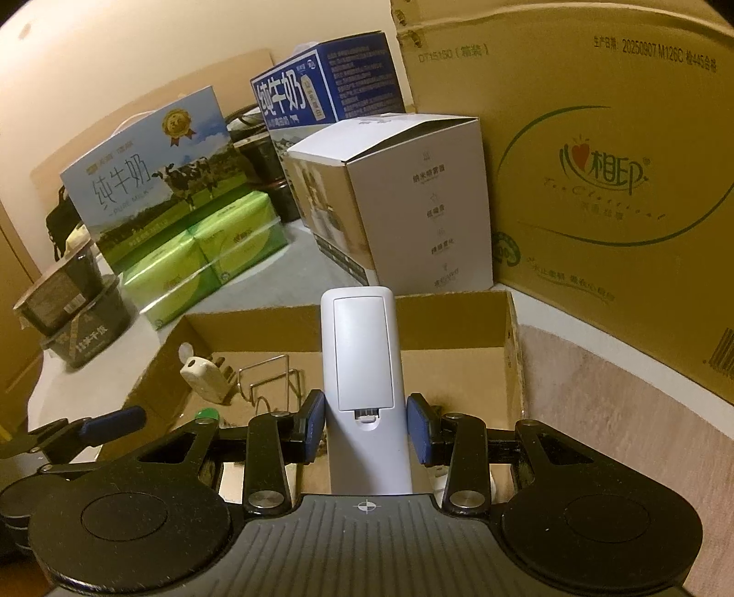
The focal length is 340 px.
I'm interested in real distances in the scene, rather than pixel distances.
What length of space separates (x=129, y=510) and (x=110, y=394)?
0.468 meters

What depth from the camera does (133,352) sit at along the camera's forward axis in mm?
439

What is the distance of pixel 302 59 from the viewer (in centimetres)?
28.7

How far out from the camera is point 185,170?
43.8cm

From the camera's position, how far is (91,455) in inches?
11.77

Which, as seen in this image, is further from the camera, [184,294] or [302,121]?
[184,294]

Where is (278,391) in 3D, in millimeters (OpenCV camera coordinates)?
(-83, 70, 314)

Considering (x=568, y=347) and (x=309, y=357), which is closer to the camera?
(x=568, y=347)

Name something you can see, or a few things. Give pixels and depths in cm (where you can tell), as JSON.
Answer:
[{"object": "box", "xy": [511, 348]}, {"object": "white remote", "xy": [363, 348], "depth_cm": 14.5}]

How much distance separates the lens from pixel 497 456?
0.085 m

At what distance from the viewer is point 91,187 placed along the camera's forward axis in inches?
14.04

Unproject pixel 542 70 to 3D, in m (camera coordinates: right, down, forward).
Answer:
(0.123, -0.173, 0.170)

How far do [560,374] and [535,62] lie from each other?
9.59 inches

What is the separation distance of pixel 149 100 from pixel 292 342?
154.0 centimetres

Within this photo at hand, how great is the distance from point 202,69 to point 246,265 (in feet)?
4.608

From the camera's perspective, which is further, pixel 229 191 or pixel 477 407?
pixel 229 191

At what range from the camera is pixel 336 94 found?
0.967ft

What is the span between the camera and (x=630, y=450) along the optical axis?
182mm
